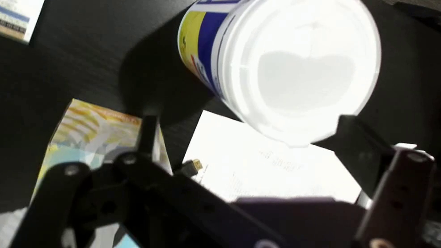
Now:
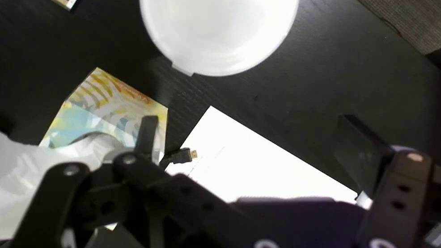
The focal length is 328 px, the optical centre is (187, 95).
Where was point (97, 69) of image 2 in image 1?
[74, 100]
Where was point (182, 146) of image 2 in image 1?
[184, 160]
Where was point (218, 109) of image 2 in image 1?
[211, 111]
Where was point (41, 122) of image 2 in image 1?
[24, 174]
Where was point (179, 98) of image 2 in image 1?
[169, 110]
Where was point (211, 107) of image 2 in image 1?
[204, 111]
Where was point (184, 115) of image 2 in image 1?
[178, 127]
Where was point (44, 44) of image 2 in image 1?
[8, 88]
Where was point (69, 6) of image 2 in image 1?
[26, 39]
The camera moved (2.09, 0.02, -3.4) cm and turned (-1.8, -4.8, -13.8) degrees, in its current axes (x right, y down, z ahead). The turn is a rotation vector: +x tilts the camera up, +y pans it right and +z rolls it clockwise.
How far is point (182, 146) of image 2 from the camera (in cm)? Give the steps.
Match in image 1: (184, 160)
Lens distortion: small
Corrected for the turn = (184, 160) rotated by (1.8, 4.8, 13.8) degrees = (197, 150)
Shift in x = 197 - 182 = 15 px
Pixels from centre = 197 - 187 = 10 px
Depth = (focal length × move right - pixels from centre × move ahead) / shift = (328 × 2.09 - 10 × (-3.4)) / 15 = (685.52 - (-34)) / 15 = 719.52 / 15 = 48.0 cm
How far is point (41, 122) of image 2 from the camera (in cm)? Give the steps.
Match in image 1: (24, 174)
Lens distortion: small
Corrected for the turn = (24, 174) rotated by (1.8, 4.8, 13.8) degrees = (45, 124)
Shift in x = 45 - 41 = 4 px, too small to triangulate
Depth ≈ 45.5 cm
